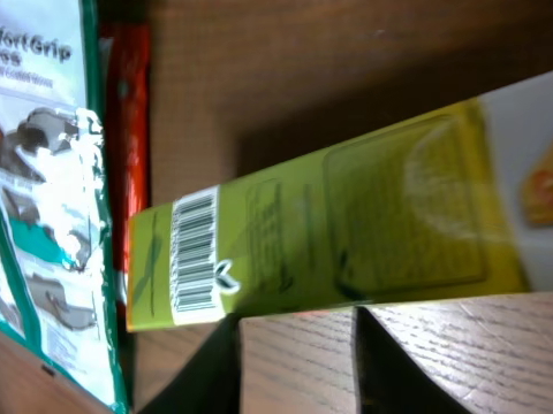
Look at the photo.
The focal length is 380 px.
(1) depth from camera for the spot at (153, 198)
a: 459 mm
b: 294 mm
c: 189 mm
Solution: c: 189 mm
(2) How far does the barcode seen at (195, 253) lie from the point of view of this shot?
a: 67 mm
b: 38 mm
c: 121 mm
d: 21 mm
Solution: c: 121 mm
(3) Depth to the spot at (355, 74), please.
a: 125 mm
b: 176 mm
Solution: a: 125 mm
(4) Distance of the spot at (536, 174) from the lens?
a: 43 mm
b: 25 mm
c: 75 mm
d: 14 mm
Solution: c: 75 mm
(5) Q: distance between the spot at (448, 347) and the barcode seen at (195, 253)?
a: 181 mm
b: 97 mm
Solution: b: 97 mm
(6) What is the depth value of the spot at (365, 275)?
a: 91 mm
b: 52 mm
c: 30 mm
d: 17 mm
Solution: a: 91 mm
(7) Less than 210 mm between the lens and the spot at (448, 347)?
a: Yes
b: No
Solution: a: Yes
